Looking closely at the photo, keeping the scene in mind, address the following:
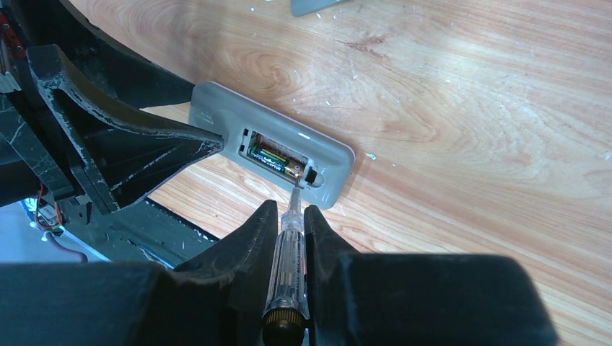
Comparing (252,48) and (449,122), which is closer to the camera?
(449,122)

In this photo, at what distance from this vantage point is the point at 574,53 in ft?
0.49

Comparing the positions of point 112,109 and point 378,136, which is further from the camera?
point 378,136

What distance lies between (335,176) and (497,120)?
100mm

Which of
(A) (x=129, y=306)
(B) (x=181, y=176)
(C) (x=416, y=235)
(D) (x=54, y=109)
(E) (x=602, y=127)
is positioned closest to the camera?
(A) (x=129, y=306)

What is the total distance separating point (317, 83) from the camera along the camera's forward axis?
0.685 feet

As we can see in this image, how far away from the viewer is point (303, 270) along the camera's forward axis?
0.10 m

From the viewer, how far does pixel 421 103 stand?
18.7 cm

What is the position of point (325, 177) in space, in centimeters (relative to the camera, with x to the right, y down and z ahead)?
(1.5, 0.4, 21.1)

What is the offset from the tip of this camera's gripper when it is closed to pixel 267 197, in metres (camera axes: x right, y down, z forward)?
(-0.024, 0.004, 0.109)

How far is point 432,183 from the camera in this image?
19.9cm

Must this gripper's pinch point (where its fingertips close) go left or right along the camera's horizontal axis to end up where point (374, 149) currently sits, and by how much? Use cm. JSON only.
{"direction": "right", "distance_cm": 5.4}

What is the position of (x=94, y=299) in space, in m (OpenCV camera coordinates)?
(-0.021, 0.013, 0.031)

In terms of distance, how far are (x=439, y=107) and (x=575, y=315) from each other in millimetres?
154

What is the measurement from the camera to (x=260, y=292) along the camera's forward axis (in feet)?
0.28

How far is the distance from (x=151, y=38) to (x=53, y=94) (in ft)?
0.53

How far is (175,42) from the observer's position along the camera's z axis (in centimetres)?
24.5

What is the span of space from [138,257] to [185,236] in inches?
3.58

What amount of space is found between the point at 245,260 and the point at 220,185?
206mm

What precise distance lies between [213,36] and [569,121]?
22.9 centimetres

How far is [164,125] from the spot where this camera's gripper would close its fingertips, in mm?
89

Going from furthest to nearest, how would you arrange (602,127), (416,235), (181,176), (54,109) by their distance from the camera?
(181,176)
(416,235)
(602,127)
(54,109)

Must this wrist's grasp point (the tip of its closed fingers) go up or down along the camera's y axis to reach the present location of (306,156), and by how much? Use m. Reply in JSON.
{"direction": "up", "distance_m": 0.028}

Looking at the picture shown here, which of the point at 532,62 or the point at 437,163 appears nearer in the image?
the point at 532,62

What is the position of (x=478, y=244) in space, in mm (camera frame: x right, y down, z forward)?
(114, 47, 200)

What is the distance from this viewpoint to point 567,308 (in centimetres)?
19.0

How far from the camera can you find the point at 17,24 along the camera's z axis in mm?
131
